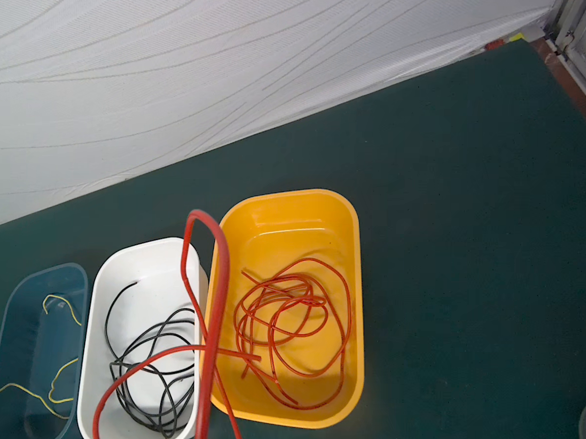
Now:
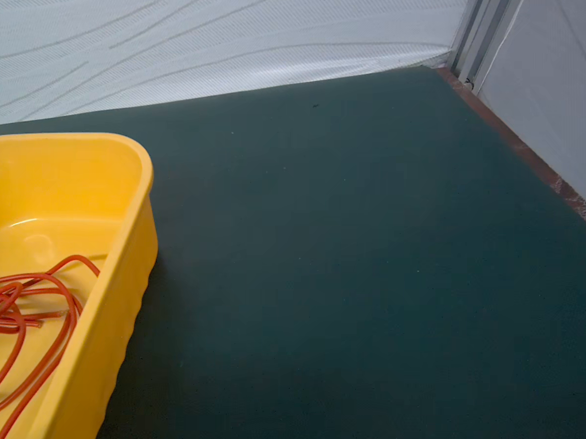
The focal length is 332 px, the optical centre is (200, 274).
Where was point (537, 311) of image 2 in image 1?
[580, 250]
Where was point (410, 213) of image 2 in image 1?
[504, 192]
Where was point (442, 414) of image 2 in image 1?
[516, 309]
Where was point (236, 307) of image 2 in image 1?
[396, 268]
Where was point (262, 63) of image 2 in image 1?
[378, 66]
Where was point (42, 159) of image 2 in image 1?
[274, 206]
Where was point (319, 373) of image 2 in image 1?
[448, 297]
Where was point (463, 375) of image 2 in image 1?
[530, 290]
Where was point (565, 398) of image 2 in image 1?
out of view
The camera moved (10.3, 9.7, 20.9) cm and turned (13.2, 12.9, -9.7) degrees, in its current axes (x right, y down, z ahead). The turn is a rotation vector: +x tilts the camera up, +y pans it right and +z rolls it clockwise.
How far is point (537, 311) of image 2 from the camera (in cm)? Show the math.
Same point in image 1: (580, 250)
Lens distortion: small
Corrected for the turn = (580, 250) rotated by (-13.2, -12.9, 9.7) degrees = (442, 373)
Disparity in x = 442 - 537 = -95 px
Pixels from centre = 442 - 200 = 242 px
Depth = (focal length · move right - pixels from centre · move ahead) / disparity = (332 · 10.3 - 242 · 20.9) / (-95) = (3419.6 - 5057.8) / (-95) = -1638.2 / (-95) = 17.2 cm
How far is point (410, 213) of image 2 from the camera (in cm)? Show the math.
Same point in image 1: (504, 192)
Lens distortion: small
Corrected for the turn = (504, 192) rotated by (-13.2, -12.9, 9.7) degrees = (388, 314)
Disparity in y = 314 - 213 = 101 px
Pixels from centre = 314 - 274 = 40 px
Depth = (focal length · move down - pixels from centre · move ahead) / disparity = (332 · 9.7 - 40 · 20.9) / 101 = (3220.4 - 836) / 101 = 2384.4 / 101 = 23.6 cm
